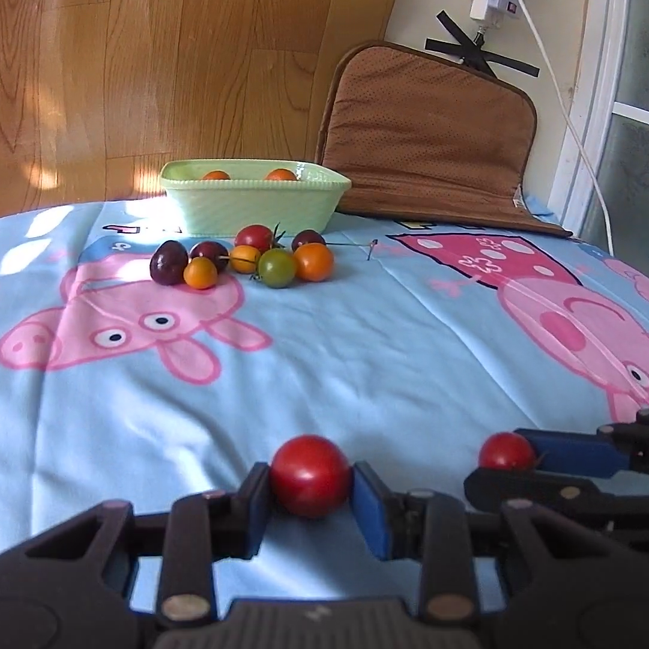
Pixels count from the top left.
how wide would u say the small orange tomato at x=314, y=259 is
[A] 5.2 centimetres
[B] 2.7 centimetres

B

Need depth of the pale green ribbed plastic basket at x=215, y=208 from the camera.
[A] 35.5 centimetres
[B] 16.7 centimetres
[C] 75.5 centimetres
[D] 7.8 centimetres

A

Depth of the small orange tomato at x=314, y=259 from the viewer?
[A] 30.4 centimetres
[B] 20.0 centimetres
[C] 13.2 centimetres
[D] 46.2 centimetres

A

